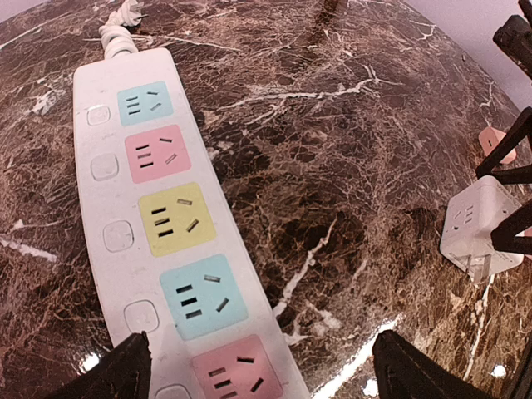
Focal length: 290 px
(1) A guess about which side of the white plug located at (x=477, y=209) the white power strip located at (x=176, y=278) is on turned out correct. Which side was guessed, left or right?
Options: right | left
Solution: left
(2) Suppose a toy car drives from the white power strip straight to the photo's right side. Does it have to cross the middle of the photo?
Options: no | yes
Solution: yes
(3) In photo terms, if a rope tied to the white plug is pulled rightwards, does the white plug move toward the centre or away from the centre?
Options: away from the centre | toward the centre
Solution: away from the centre
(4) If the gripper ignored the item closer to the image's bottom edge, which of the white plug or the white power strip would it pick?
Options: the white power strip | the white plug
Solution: the white plug
